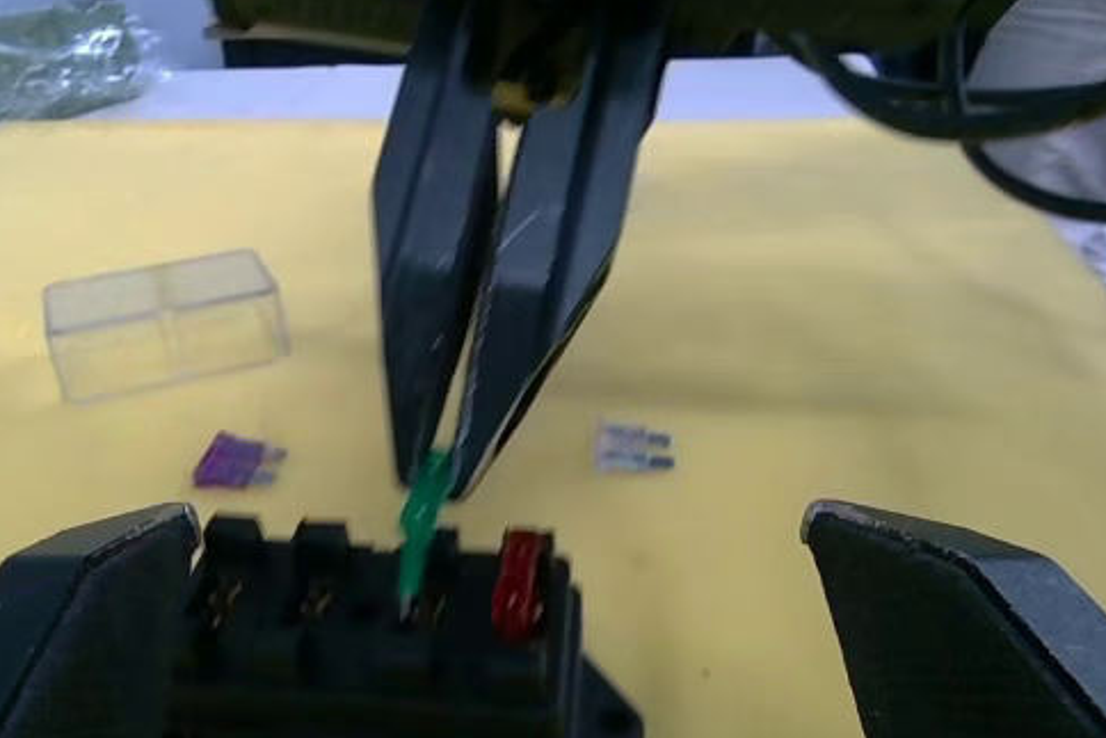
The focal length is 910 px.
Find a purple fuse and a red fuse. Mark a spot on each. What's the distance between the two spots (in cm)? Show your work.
Purple fuse: pixel (231, 464), depth ≈ 21.9 cm
Red fuse: pixel (517, 602), depth ≈ 12.5 cm
Offset in the image plane ≈ 6.2 cm
Depth offset = 21.9 - 12.5 = 9.4 cm
Distance = √(offset in the image plane² + depth offset²) = √(6.2² + 9.4²) = 11.3 cm
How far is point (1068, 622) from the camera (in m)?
0.07
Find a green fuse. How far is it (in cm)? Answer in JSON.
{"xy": [430, 487], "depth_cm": 12.3}
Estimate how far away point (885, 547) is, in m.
0.08
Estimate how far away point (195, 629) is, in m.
0.13
